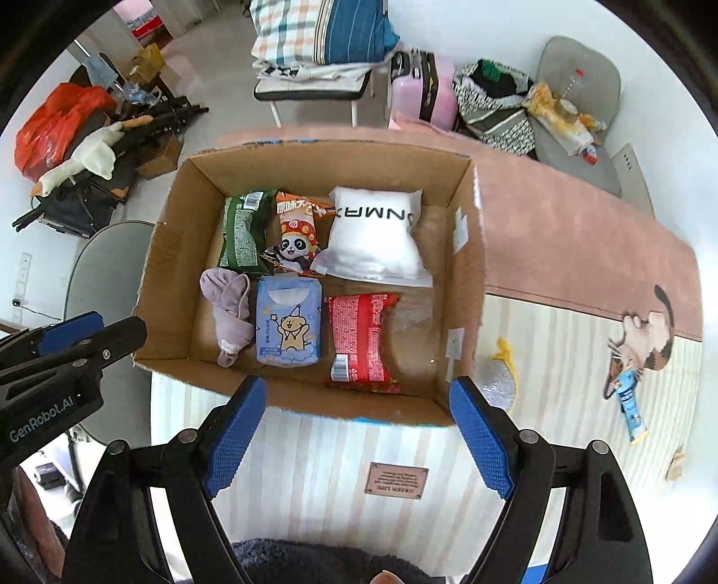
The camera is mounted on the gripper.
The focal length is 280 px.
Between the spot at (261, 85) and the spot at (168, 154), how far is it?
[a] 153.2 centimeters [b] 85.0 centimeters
[b]
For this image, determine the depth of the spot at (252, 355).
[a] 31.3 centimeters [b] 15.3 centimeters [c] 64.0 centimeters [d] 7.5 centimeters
[a]
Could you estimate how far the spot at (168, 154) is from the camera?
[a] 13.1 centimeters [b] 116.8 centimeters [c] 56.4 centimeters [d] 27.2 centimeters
[b]
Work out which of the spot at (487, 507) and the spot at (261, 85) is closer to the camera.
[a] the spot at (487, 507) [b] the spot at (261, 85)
[a]
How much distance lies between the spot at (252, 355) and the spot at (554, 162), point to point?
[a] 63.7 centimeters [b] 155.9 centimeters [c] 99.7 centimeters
[c]
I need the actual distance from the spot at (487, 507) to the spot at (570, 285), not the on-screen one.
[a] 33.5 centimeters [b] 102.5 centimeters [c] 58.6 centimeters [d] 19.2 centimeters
[a]
